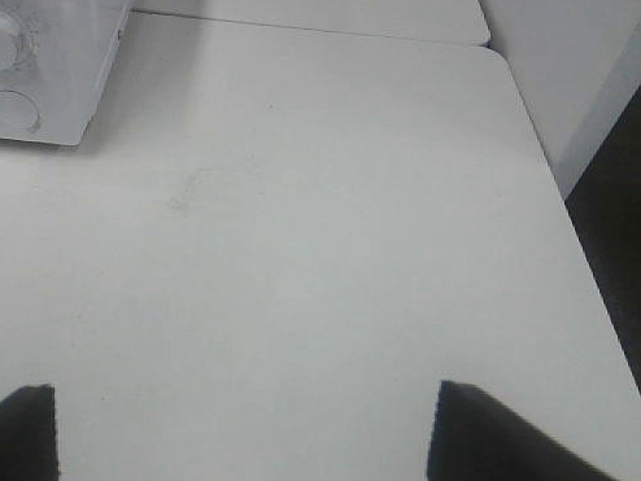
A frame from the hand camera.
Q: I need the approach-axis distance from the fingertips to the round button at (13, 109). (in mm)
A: approx. 387 mm
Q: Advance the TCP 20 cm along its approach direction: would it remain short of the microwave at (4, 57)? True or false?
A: true
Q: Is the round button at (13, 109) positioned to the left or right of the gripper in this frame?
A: left
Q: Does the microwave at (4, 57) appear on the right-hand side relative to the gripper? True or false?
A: false
